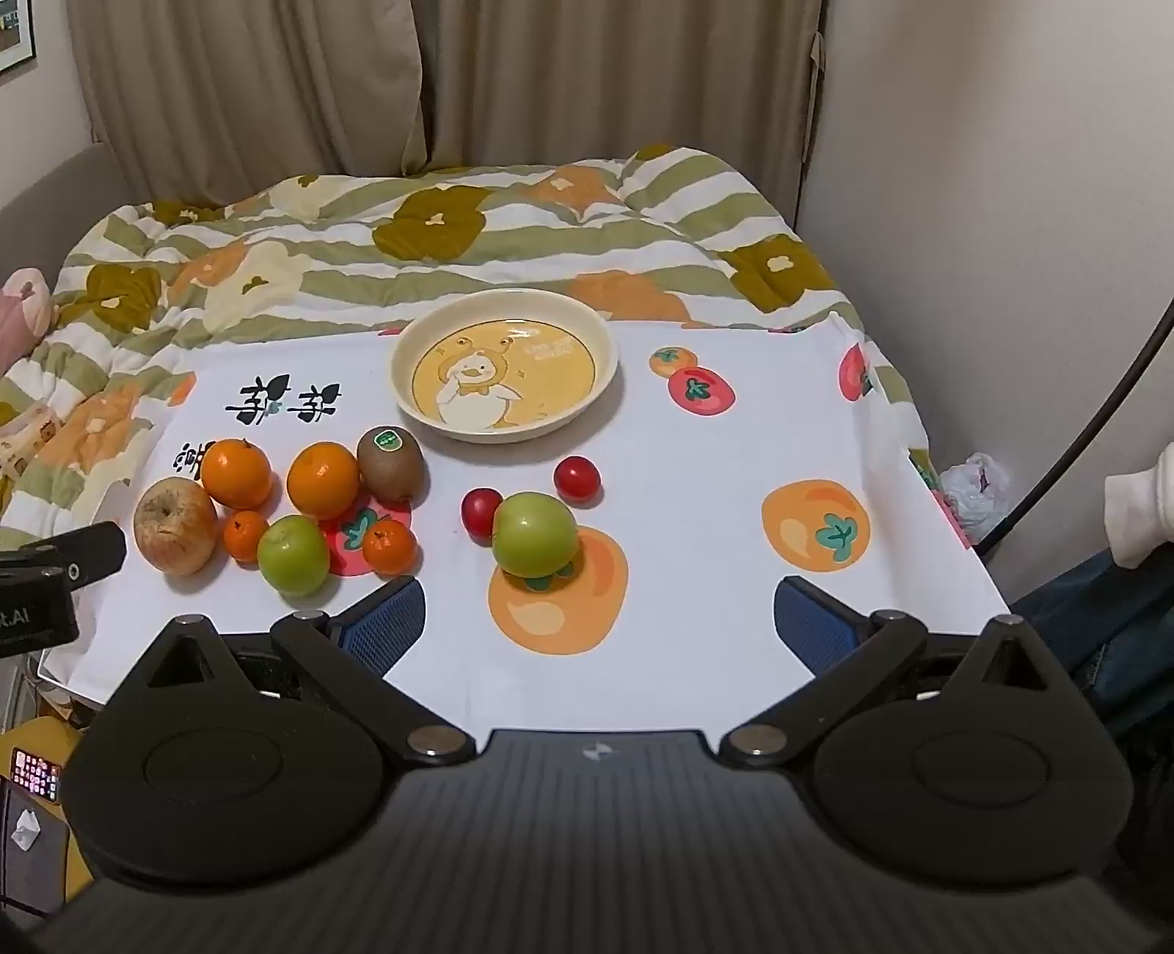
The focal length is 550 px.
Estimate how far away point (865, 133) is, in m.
1.006
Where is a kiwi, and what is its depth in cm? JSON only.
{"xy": [389, 455], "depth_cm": 37.6}
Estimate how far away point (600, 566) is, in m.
0.363
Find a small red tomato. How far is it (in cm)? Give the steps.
Pixel: (577, 478)
Edges: (560, 462), (593, 496)
Apparent span = sqrt((593 - 560)^2 + (496 - 462)^2) = 47 px
Actual span: about 3.4 cm
Distance = focal length * actual span / apparent span = 550 * 3.4 / 47 = 39.8 cm
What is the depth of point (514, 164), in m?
1.360
